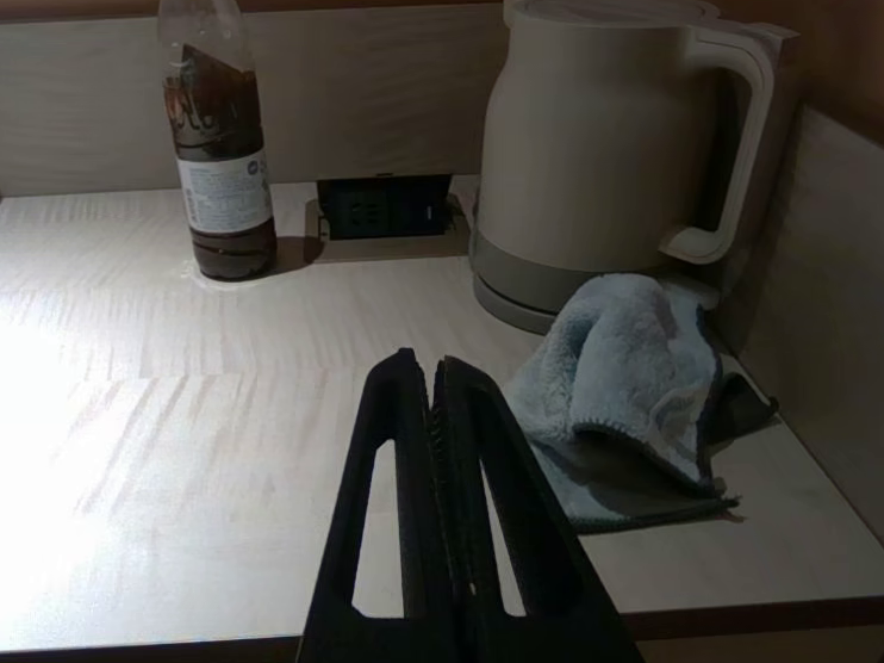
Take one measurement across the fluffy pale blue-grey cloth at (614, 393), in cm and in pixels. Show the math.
True span ≈ 12.7 cm
Endpoints: (601, 276), (629, 527)
Span in the image = √((629 - 601)² + (527 - 276)²) = 253 px
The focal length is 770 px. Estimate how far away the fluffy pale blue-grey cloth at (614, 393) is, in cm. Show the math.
Distance = focal length × true span / span in the image = 770 × 12.7 / 253 = 38.7 cm
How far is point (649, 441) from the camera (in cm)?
36.6
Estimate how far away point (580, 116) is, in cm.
43.6
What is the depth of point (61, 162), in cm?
72.2
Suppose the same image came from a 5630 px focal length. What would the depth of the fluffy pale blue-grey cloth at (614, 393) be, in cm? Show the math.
Distance = focal length × true span / span in the image = 5630 × 12.7 / 253 = 282.6 cm
